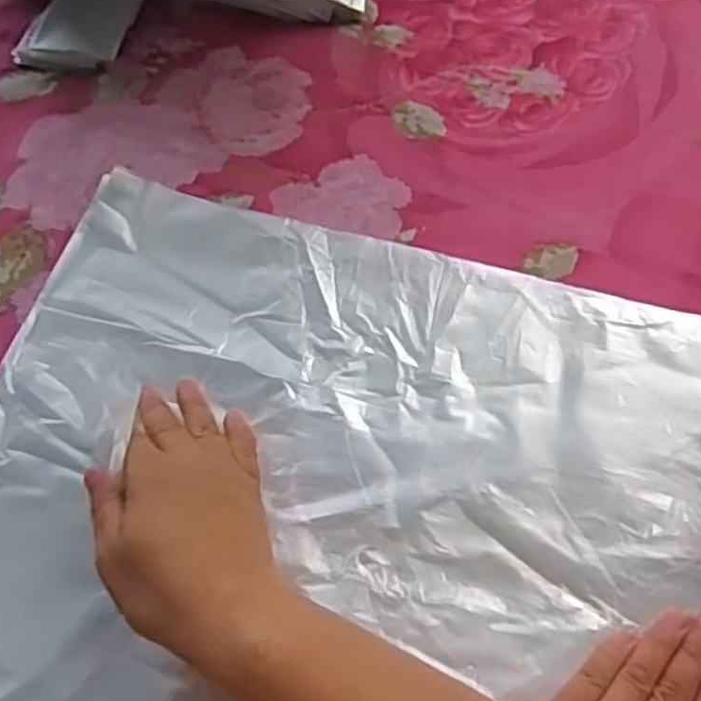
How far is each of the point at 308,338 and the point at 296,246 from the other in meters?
0.063

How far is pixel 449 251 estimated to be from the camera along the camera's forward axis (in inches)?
17.81

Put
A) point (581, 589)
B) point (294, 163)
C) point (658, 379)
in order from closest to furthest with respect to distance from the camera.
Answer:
point (581, 589), point (658, 379), point (294, 163)

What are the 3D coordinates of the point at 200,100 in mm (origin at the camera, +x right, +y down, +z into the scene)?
(-105, -176, 532)

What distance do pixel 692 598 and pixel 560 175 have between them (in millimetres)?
265

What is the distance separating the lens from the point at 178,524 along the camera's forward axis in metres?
0.317

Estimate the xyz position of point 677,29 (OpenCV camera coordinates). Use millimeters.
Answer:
(237, -233, 517)

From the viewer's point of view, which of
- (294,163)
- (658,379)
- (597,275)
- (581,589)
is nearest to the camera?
(581,589)

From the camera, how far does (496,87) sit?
511 mm

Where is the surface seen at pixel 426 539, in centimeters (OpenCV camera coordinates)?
(3.8, 9.4, 36.9)

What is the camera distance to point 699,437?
0.374 metres

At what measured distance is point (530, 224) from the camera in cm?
45.6

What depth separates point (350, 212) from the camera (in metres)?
0.474

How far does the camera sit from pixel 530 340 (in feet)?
1.356

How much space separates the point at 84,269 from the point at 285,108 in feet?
0.573

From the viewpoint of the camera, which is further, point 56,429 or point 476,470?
point 56,429

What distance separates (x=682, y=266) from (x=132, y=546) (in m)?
0.339

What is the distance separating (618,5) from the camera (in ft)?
1.756

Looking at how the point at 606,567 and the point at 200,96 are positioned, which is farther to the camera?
the point at 200,96

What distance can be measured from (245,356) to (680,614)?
0.259 metres

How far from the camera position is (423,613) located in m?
0.353

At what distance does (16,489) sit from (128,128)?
25.6cm

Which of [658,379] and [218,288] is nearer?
[658,379]
